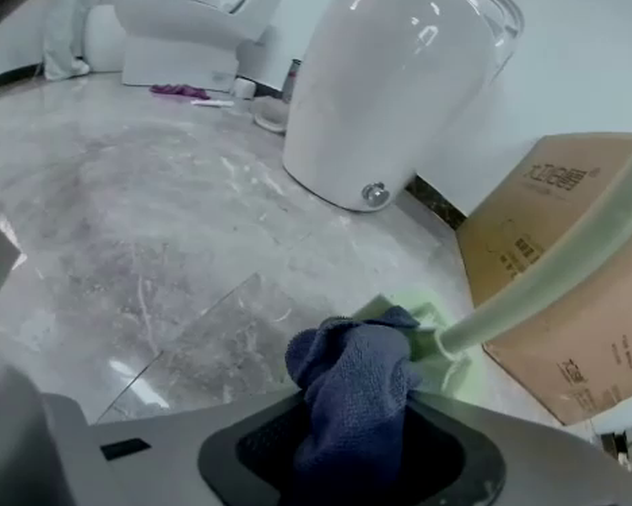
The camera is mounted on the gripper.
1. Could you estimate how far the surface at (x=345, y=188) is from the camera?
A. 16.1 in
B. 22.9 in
A
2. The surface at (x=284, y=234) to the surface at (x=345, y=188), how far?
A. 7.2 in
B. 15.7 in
A
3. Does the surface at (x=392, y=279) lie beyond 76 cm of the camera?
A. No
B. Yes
A
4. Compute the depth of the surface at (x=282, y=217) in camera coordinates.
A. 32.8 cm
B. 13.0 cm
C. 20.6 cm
A
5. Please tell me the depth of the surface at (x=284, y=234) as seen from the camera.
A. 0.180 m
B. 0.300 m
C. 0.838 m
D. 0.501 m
B
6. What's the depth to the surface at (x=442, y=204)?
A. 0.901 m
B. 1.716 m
A
